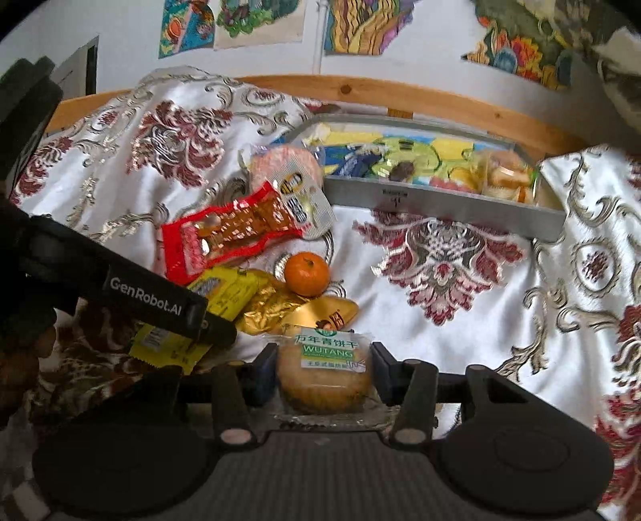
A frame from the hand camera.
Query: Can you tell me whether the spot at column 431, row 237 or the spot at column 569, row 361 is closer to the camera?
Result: The spot at column 569, row 361.
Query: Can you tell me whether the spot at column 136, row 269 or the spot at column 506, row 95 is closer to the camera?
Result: The spot at column 136, row 269.
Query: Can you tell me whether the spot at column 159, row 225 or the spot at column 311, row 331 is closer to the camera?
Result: The spot at column 311, row 331.
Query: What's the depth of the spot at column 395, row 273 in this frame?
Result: Roughly 24.9 centimeters.
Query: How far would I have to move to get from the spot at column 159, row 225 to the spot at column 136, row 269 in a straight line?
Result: Roughly 20.6 centimeters.
